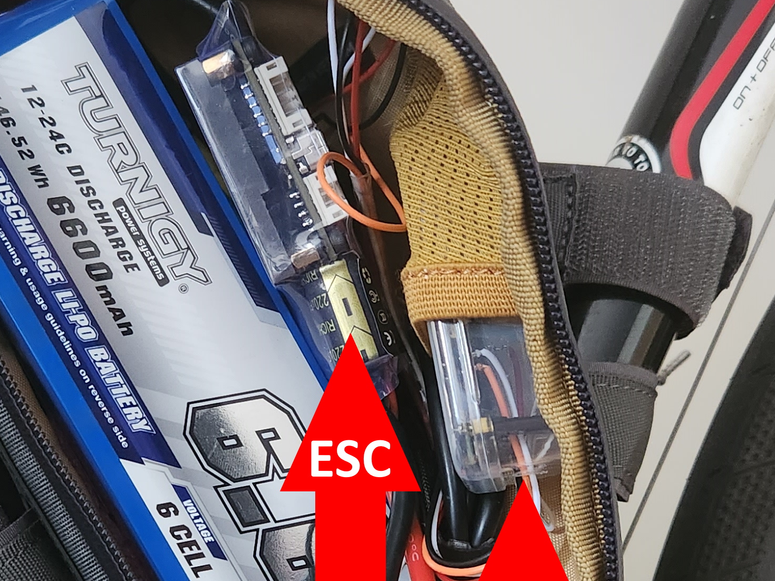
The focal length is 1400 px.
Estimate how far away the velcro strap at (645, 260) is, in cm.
33.8
